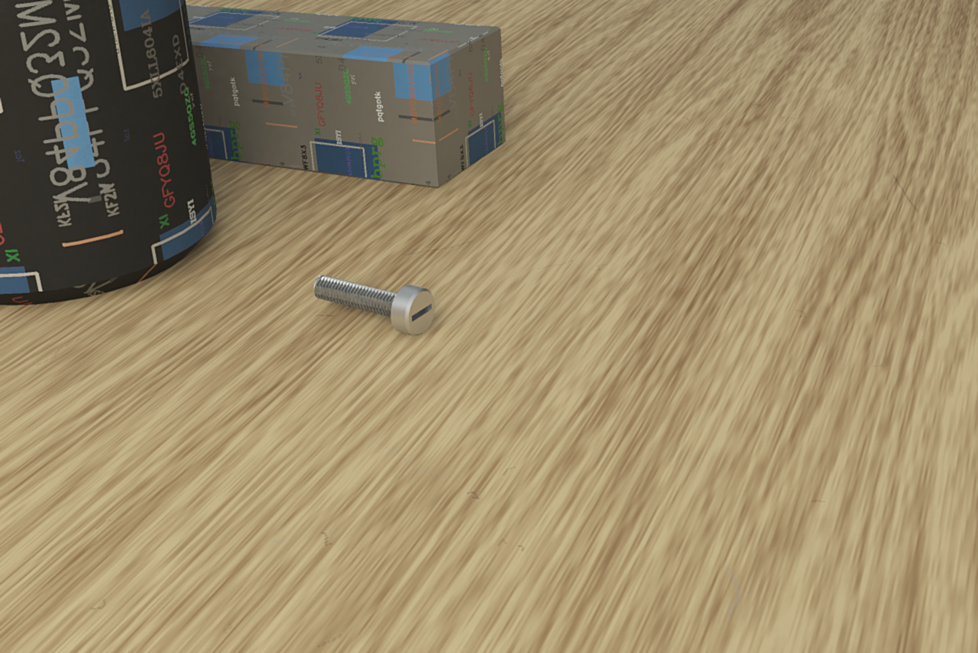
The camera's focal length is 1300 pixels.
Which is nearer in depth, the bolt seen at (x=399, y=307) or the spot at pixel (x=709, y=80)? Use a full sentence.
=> In this photo, of the bolt seen at (x=399, y=307) and the spot at pixel (x=709, y=80), the one closer to the camera is the bolt seen at (x=399, y=307).
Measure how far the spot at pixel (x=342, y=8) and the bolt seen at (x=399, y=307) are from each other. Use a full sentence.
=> The actual distance between the spot at pixel (x=342, y=8) and the bolt seen at (x=399, y=307) is close to 364 mm.
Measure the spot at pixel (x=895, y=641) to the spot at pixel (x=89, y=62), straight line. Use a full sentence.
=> distance from the spot at pixel (x=895, y=641) to the spot at pixel (x=89, y=62) is roughly 220 mm
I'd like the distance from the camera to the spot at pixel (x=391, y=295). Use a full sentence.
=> The estimated depth of the spot at pixel (x=391, y=295) from the camera is 305 mm.
